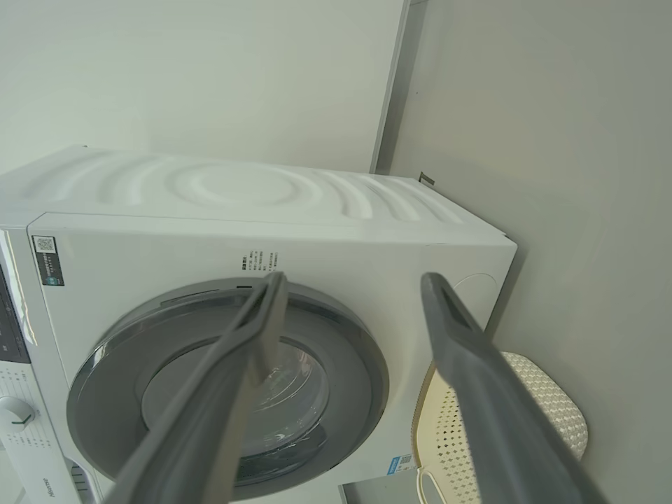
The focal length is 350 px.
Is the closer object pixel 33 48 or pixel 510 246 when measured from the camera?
pixel 510 246

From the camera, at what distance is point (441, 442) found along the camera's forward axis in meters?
0.621

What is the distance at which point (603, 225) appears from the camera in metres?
0.478

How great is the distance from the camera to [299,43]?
0.887 meters

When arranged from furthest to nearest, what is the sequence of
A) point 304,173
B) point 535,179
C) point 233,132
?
point 233,132
point 304,173
point 535,179

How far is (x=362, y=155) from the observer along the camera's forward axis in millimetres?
1036

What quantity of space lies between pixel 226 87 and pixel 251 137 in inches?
5.16

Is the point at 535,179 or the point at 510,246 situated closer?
the point at 510,246

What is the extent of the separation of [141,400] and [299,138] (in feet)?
2.483

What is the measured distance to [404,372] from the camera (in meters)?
0.583

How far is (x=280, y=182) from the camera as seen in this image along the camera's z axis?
67.0 cm

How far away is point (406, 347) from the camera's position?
56.0 centimetres

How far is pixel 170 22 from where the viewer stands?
2.693ft

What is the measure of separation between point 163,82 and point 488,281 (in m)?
0.874

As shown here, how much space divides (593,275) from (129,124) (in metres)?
1.046

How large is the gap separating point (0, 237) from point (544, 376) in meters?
0.737

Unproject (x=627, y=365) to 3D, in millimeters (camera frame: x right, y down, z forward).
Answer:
(367, 143, 410)

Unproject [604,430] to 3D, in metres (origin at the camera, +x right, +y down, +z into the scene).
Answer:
(0.354, 0.235, 0.422)

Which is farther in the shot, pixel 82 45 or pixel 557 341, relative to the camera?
pixel 82 45

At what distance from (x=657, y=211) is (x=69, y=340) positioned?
75.3 cm

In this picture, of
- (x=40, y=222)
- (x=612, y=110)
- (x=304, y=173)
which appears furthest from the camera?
(x=304, y=173)

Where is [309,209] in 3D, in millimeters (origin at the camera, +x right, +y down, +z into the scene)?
(-43, -68, 553)

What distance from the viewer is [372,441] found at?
0.654m
